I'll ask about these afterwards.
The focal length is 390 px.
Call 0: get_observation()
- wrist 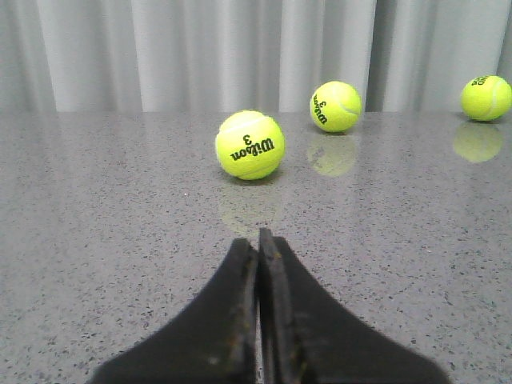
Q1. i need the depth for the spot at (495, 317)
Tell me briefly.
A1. The camera is 0.216 m from the spot at (495, 317).

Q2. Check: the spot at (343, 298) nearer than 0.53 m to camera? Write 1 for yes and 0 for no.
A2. 1

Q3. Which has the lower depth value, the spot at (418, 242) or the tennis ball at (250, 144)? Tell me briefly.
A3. That would be the spot at (418, 242).

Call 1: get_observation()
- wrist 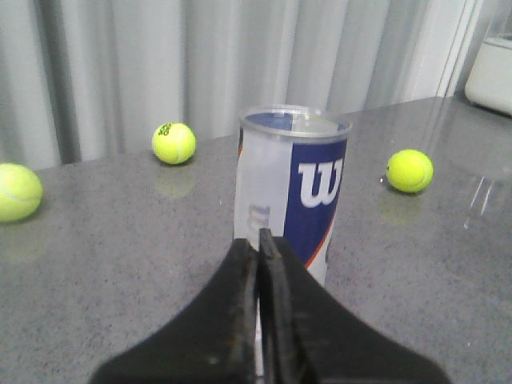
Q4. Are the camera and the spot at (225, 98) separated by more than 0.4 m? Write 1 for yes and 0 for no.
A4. 1

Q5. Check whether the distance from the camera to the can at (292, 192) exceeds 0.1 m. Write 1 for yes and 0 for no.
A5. 1

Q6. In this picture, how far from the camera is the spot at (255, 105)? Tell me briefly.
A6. The spot at (255, 105) sits about 0.746 m away.

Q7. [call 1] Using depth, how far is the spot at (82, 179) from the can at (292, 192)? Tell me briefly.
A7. My estimate is 0.387 m.

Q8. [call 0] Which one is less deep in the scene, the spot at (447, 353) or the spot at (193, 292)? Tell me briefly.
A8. Pretty sure it's the spot at (447, 353).

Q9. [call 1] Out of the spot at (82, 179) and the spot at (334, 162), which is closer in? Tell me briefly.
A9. The spot at (334, 162) is nearer the lens.

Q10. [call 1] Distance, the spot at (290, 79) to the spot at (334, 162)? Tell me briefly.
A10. About 0.554 m apart.

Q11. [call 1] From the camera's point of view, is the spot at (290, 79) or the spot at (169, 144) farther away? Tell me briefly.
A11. The spot at (290, 79) sits farther back.

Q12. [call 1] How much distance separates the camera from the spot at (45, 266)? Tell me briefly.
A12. Estimated at 0.388 m.

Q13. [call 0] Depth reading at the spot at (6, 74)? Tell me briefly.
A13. Approximately 0.634 m.

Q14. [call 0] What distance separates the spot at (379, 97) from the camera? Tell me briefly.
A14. 0.655 m, roughly.

